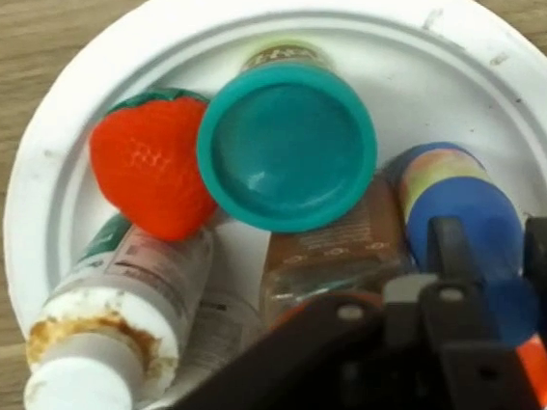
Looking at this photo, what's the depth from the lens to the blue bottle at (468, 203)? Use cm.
around 18.9 centimeters
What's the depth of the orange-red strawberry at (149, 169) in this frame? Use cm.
around 22.0 centimeters
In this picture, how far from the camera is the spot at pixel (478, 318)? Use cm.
around 11.7 centimeters
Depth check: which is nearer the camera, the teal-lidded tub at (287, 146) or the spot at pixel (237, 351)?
the teal-lidded tub at (287, 146)
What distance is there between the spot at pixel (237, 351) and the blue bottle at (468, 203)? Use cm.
around 10.3 centimeters
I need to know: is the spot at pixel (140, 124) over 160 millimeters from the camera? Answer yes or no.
yes
